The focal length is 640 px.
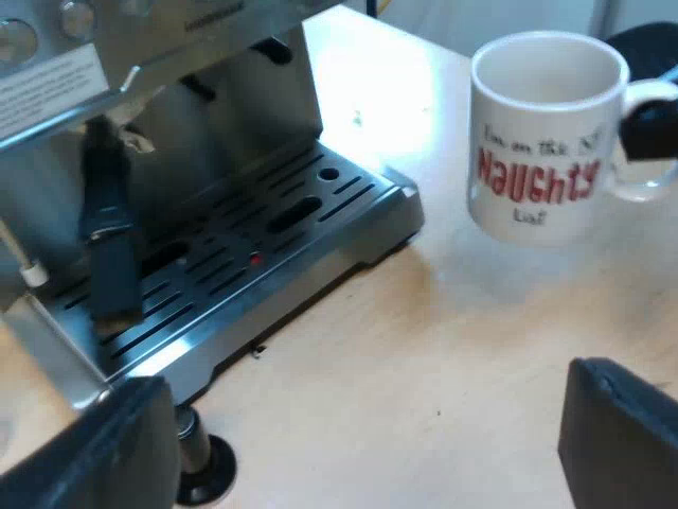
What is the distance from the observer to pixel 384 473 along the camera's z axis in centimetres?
42.5

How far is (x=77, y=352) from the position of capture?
432 mm

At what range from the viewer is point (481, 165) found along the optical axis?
14.89 inches

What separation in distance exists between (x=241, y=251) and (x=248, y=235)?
1.8cm

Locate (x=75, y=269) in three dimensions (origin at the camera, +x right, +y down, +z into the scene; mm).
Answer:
(-201, -1, 477)

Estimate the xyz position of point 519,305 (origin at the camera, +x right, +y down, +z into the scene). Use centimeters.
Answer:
(14.0, 2.9, 52.5)

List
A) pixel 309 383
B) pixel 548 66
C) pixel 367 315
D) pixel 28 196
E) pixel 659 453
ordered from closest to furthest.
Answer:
pixel 659 453
pixel 548 66
pixel 28 196
pixel 309 383
pixel 367 315

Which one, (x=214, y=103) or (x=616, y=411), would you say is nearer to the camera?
(x=616, y=411)

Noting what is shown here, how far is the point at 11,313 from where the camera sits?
1.523 feet

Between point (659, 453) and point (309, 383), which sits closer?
point (659, 453)

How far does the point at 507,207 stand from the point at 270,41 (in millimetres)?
205

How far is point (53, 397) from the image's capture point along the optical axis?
1.552 feet

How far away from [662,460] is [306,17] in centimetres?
35.5

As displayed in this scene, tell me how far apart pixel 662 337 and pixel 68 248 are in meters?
0.45

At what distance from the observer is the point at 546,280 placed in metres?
0.54

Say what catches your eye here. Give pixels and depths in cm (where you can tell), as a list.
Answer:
- espresso machine [159,95]
- dark handle [108,239]: 30.4 cm
- white mug [547,138]: 33.5 cm

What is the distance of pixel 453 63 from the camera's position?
80.4 cm

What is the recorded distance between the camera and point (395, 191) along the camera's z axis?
0.54 metres
